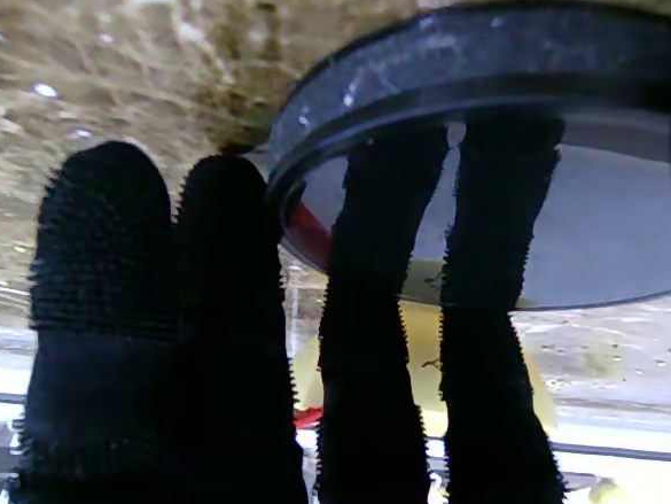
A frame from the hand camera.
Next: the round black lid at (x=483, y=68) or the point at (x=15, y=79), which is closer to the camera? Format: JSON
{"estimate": "round black lid at (x=483, y=68)"}
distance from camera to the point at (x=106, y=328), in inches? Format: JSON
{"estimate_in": 3.4}
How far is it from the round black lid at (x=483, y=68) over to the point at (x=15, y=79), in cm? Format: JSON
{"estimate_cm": 7.5}
